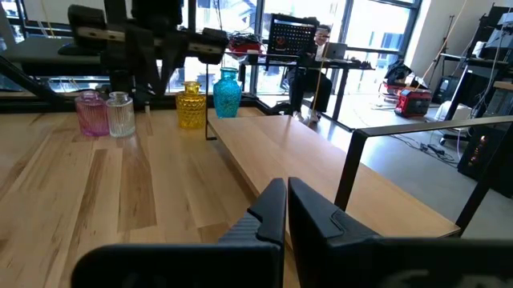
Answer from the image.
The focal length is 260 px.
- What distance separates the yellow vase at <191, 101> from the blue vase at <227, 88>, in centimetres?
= 9.7
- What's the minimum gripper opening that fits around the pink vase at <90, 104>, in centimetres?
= 5.3
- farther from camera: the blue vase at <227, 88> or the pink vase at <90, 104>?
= blue vase
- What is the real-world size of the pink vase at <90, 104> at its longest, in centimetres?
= 9.0
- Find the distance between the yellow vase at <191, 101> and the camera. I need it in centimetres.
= 58.9
